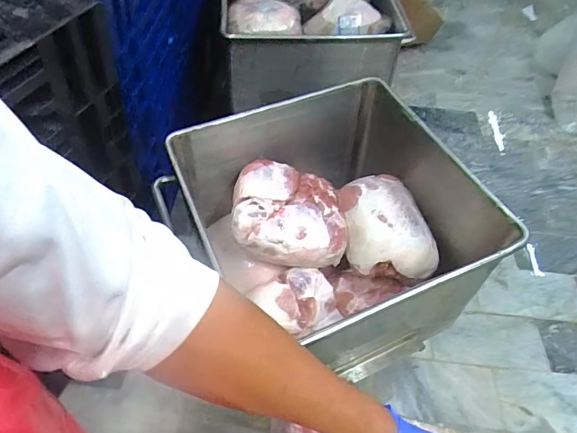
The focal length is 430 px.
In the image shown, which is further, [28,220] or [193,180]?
[193,180]

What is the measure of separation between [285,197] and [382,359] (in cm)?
49.0

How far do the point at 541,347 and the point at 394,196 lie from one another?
765 mm

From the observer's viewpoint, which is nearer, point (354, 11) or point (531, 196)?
point (354, 11)

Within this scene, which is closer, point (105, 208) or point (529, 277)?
point (105, 208)

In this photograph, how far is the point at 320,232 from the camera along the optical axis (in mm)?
1091

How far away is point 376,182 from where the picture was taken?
1.184 meters

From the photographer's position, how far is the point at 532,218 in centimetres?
171.4

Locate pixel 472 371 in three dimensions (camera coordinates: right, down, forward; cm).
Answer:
(59.0, 49.6, 138.2)

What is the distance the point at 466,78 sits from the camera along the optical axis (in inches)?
81.63

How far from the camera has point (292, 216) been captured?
108.8 centimetres

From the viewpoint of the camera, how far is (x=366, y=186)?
116.3 cm

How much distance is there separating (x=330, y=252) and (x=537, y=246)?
0.955 metres

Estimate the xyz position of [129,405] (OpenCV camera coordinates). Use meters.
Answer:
(-0.463, 0.550, 1.252)

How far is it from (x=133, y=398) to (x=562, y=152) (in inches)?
74.18

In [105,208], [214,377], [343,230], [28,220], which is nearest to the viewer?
[28,220]

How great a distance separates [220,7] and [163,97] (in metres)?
0.424

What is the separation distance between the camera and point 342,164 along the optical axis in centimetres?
135.4

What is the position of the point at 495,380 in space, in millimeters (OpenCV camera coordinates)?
(651, 516, 1357)

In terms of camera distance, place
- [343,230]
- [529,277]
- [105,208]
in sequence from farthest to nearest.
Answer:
1. [529,277]
2. [343,230]
3. [105,208]

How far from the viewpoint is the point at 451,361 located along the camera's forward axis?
1.403 meters

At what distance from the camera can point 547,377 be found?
135.1cm

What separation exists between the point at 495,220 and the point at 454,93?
1.232 m
